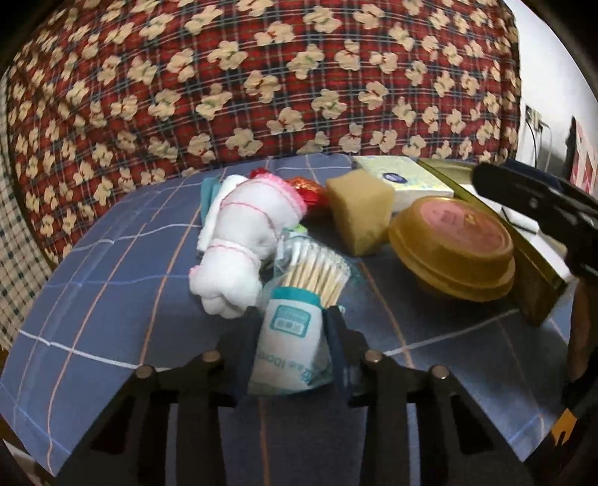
Which is nearest the camera out of the spot at pixel x=239, y=381 and the spot at pixel x=280, y=193?
spot at pixel x=239, y=381

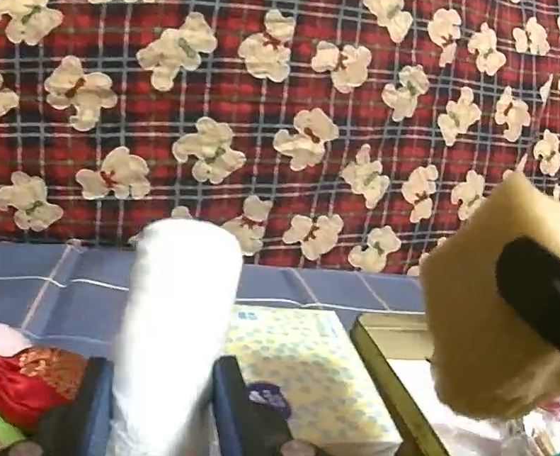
Which is nearest the camera out of the spot at pixel x=166, y=227 and the spot at pixel x=315, y=142?
spot at pixel x=166, y=227

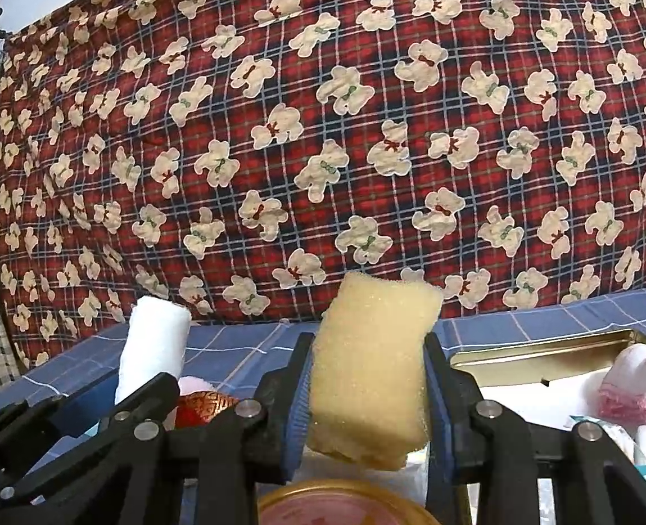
Which is nearest the camera out of the spot at pixel x=111, y=229 and the spot at pixel x=148, y=385?
spot at pixel x=148, y=385

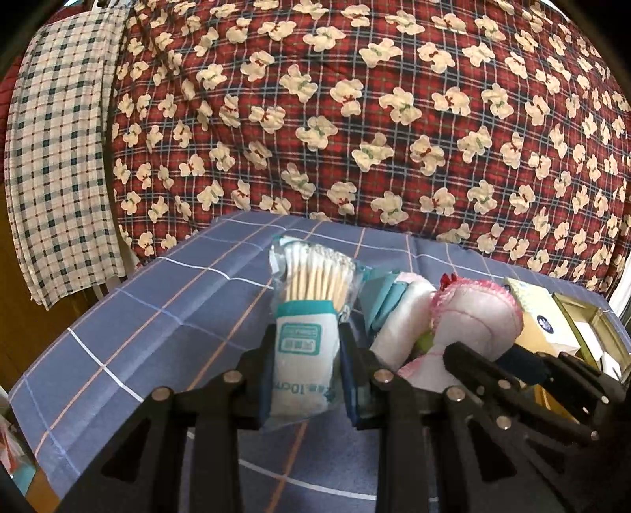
Which is nearest the camera out of the spot at pixel x=157, y=294 and the spot at pixel x=286, y=207?
spot at pixel x=157, y=294

